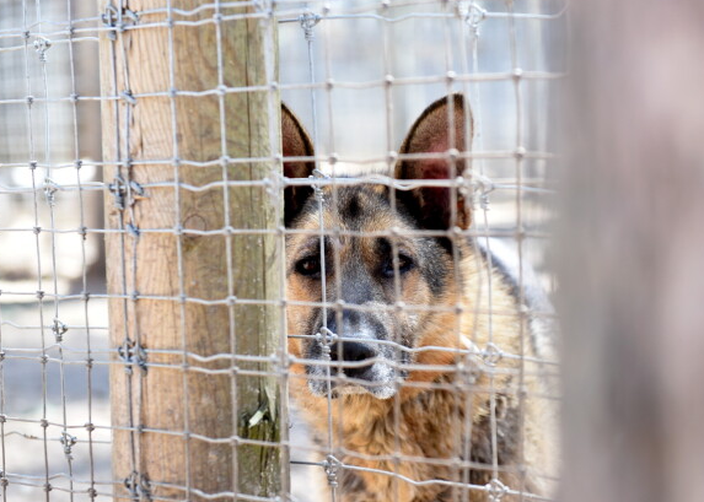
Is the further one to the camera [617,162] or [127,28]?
[127,28]

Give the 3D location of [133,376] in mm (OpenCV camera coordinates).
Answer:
(-689, 395, 2445)

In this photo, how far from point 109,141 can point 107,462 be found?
3.95m

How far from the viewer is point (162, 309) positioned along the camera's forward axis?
240cm

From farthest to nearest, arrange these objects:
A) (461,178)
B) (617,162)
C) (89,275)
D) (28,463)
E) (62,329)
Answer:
(89,275), (28,463), (62,329), (461,178), (617,162)

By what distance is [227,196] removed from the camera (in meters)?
2.32

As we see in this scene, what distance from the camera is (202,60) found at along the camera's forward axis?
7.63 ft

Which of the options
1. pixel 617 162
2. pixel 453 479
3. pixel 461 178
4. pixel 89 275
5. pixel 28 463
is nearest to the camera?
pixel 617 162

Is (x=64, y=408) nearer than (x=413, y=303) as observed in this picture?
Yes

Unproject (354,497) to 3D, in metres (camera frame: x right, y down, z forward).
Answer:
(0.01, 1.07, 3.36)

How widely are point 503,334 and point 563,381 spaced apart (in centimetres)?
238

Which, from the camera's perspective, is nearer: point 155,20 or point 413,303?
point 155,20

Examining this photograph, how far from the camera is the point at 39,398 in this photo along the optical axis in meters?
7.07

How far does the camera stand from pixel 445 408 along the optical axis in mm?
3211

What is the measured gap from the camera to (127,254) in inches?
96.2

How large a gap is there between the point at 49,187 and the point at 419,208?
1.58 meters

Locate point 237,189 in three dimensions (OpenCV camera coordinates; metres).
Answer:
(-0.35, -0.19, 2.38)

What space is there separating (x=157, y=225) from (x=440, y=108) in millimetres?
1146

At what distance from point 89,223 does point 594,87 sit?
10835 millimetres

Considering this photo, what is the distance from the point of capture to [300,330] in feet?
10.9

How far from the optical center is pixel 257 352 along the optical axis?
8.02 ft

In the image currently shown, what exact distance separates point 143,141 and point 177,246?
34 centimetres

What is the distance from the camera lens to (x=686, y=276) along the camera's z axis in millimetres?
883
